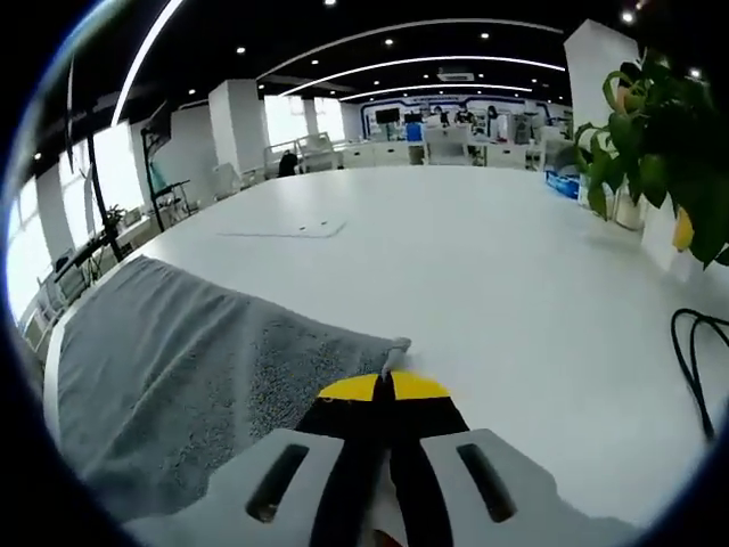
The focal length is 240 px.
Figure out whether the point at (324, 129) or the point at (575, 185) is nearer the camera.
The point at (575, 185).
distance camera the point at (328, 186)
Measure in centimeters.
I'd say 61.1 centimeters.
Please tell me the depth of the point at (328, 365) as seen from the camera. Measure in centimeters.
Approximately 13.5 centimeters.
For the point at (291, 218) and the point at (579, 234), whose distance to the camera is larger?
Looks like the point at (291, 218).
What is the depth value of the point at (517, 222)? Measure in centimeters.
I'd say 29.0 centimeters.
